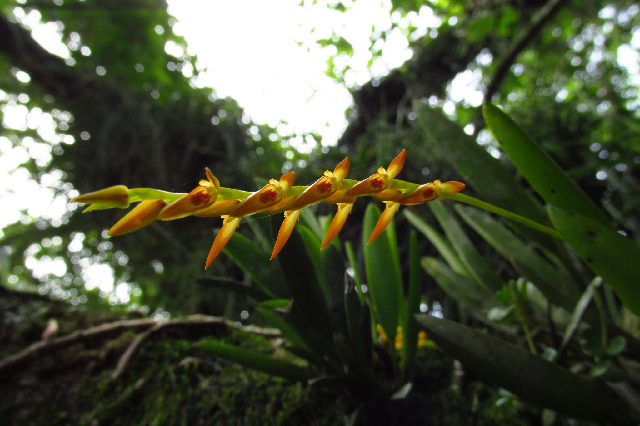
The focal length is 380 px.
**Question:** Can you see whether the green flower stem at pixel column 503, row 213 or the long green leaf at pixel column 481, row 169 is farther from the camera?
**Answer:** The long green leaf

